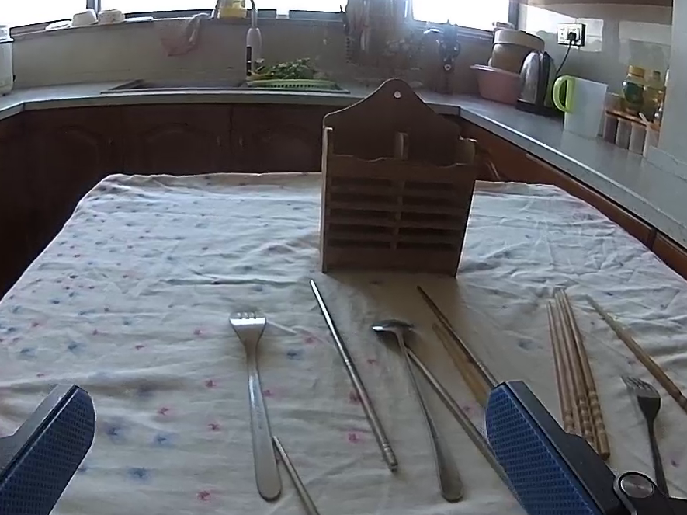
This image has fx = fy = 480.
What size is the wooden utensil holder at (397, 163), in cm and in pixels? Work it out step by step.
True span ~ 19.3 cm
Edges: (396, 270), (401, 80)
Span in the image = sqrt((401 - 396)**2 + (270 - 80)**2) = 190 px
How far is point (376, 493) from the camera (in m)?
0.233
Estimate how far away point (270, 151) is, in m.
1.466
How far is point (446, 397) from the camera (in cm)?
30.1
